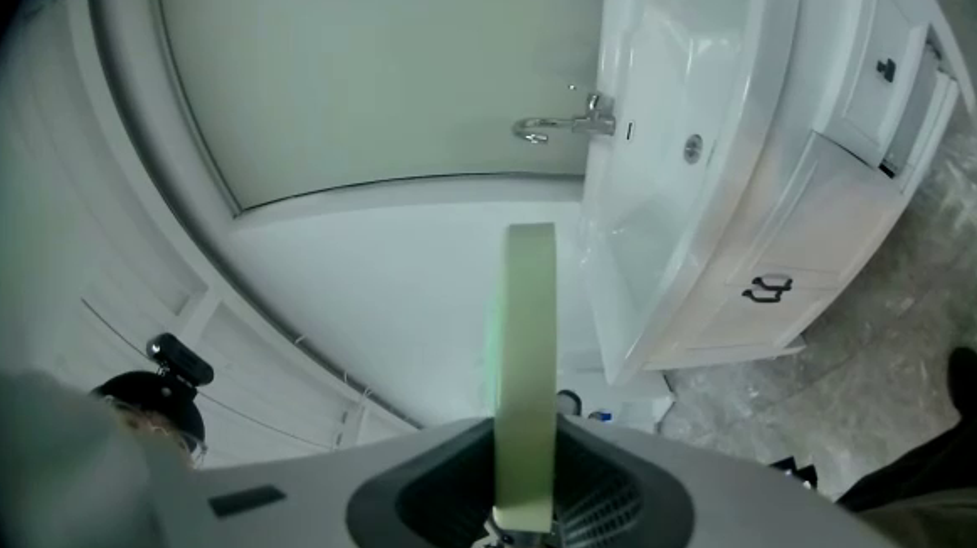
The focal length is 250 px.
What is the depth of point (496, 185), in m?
0.87
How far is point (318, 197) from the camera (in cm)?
90.9
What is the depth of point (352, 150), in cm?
78.8
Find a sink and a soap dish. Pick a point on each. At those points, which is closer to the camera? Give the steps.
Sink: pixel (678, 200), depth: about 53.7 cm
Soap dish: pixel (527, 352), depth: about 9.7 cm
Compare the depths: 9.7 < 53.7
Closer to the camera: soap dish
